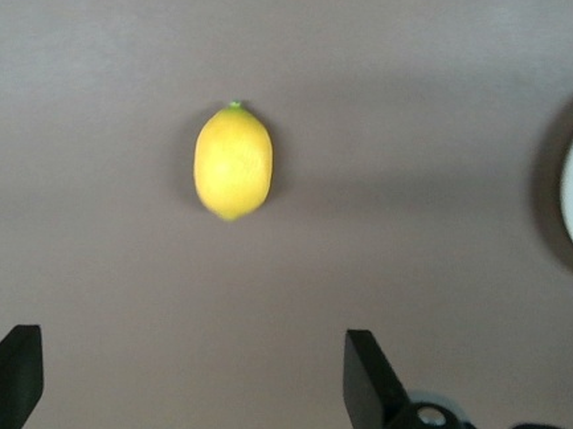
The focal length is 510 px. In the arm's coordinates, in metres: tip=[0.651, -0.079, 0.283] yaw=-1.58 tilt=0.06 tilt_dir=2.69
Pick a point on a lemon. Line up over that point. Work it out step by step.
Lemon: pixel (232, 164)
Where the gripper would land: (220, 199)
Error right in the image ≈ 0.009 m
Error up in the image ≈ 0.028 m
Image right, in the arm's axes = (cos(yaw), sin(yaw)) = (cos(-1.58), sin(-1.58)) = (-0.009, -1.000)
Image up, in the arm's axes = (-sin(yaw), cos(yaw)) = (1.000, -0.009)
Move = error right · image right + error up · image up = 0.009 · (-0.009, -1.000) + 0.028 · (1.000, -0.009) = (0.028, -0.009) m
Goal = tip + move = (0.651, -0.079) + (0.028, -0.009) = (0.679, -0.088) m
Length of the move = √(0.028² + (-0.009)²) = 0.029 m
Lined up before the move (within 0.02 m)? 0.029 ≥ 0.02, so no
